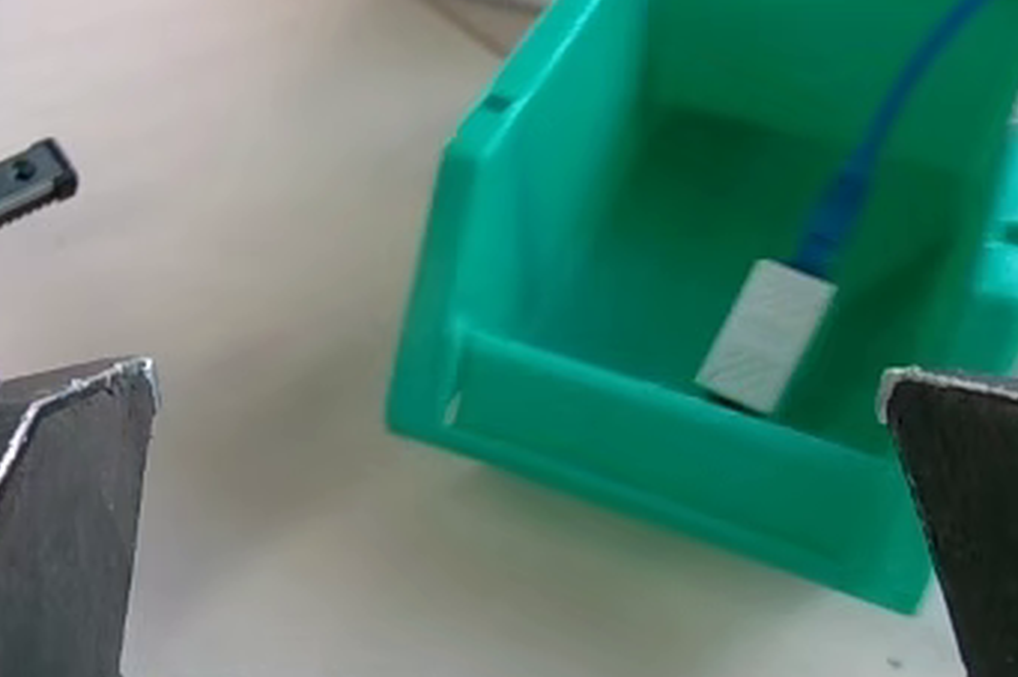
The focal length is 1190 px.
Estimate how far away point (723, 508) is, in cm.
24.0
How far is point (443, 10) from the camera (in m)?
0.415
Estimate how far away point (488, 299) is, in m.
0.268
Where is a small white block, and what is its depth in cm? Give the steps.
Location: (771, 323)
Endpoints: (730, 317), (802, 353)
Apparent size = sqrt((802 - 730)^2 + (353 - 317)^2) = 80 px
Actual size: about 1.9 cm
Distance from the camera = focal length * actual size / apparent size = 1190 * 1.9 / 80 = 28.3 cm
